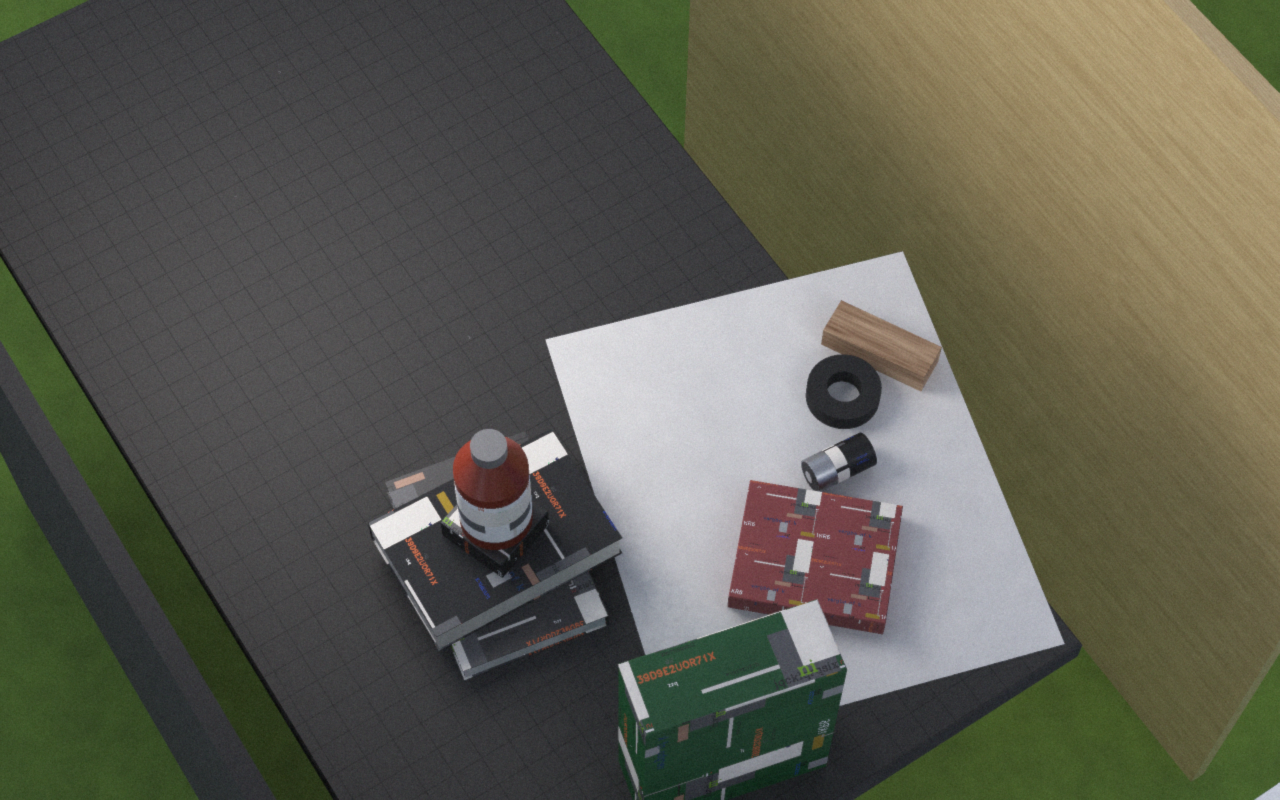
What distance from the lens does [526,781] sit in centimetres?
196.7

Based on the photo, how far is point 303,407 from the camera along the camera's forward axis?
214.1 cm

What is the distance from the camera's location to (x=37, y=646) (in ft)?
9.683

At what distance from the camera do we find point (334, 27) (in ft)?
7.731

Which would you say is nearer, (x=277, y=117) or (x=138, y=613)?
(x=138, y=613)

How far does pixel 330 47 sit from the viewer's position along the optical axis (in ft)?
7.690

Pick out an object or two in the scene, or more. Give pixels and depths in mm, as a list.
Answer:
- battery (839, 462): 2081 mm

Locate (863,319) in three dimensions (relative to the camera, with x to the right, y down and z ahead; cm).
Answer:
(20.8, -7.5, 215.9)

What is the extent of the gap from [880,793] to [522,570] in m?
1.006

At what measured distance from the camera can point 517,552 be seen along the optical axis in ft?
6.544

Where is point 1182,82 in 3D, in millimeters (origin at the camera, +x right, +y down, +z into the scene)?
(495, -290, 2120)

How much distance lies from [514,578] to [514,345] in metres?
0.269

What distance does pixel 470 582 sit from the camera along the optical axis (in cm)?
199.8

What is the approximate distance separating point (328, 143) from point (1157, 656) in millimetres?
1189

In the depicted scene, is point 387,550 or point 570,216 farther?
point 570,216

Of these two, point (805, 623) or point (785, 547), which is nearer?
point (805, 623)

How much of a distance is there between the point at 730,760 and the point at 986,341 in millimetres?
1015

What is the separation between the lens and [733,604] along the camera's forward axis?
2.037 meters
